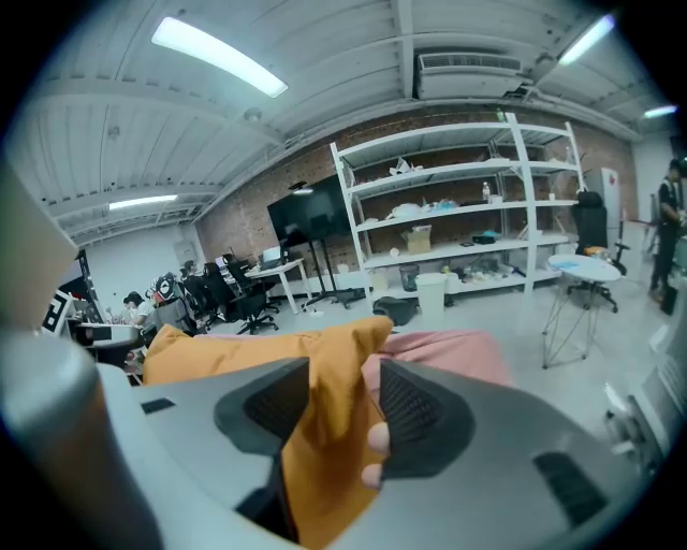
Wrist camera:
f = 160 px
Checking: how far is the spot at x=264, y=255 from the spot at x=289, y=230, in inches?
28.2 in.

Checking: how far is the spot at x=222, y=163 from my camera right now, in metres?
2.186 m.

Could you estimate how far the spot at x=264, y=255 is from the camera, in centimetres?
258.3 cm.

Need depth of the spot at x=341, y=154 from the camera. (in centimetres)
148.0 cm.

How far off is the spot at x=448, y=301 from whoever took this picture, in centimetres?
167.0 cm.

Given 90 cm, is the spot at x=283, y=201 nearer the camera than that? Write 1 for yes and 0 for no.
0

